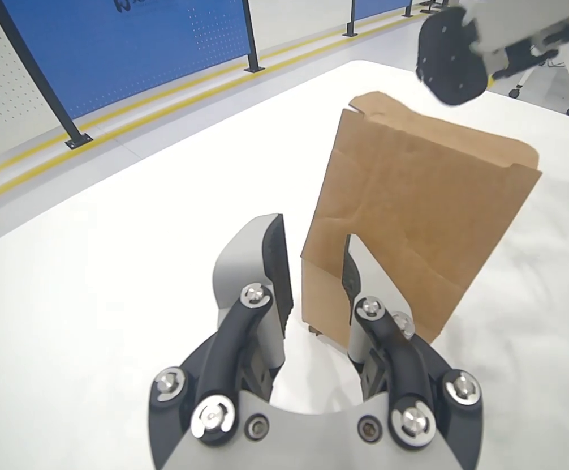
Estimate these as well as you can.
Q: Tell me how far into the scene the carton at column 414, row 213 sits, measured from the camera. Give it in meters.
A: Roughly 0.121m.
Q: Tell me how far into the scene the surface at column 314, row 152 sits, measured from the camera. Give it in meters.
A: Roughly 0.387m.
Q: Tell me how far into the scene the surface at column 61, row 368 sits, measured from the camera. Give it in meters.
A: Roughly 0.220m.
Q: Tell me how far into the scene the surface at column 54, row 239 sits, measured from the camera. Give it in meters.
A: Roughly 0.321m.
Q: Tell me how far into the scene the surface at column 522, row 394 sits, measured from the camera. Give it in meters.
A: Roughly 0.165m.
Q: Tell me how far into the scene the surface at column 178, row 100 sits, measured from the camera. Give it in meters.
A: Roughly 2.114m.
